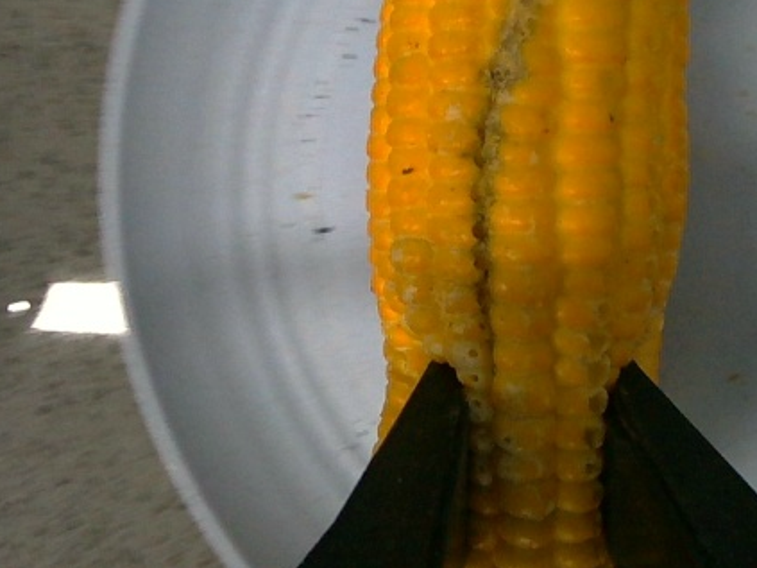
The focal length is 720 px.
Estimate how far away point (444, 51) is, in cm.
8.7
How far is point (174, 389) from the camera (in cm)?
15.2
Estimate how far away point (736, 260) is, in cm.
13.5
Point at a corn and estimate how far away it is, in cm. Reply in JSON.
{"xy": [527, 199], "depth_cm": 8.5}
